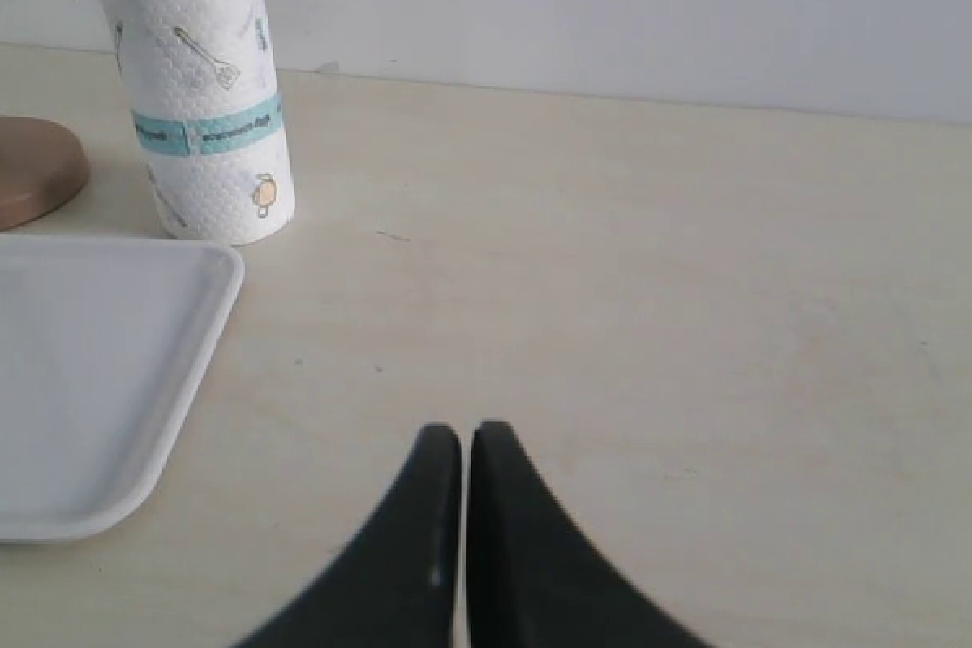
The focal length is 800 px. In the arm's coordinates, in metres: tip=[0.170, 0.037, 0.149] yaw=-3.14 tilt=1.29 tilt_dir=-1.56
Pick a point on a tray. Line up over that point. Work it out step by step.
Tray: at (70, 382)
Where the gripper would land: below the picture
Error right in the picture ≈ -0.185 m
Error up in the picture ≈ 0.190 m
Picture right, in the arm's axes = (cos(yaw), sin(yaw)) = (cos(-3.14), sin(-3.14)) = (-1.000, -0.002)
Picture up, in the arm's axes = (-sin(yaw), cos(yaw)) = (0.002, -1.000)
Move = error right × picture right + error up × picture up = -0.185 × (-1.000, -0.002) + 0.190 × (0.002, -1.000) = (0.185, -0.190) m
Target = tip + move = (0.170, 0.037) + (0.185, -0.190) = (0.355, -0.153) m
Distance to move = √(0.185² + (-0.190)²) = 0.265 m
Lined up before the move (within 0.02 m)? 0.265 ≥ 0.02, so no
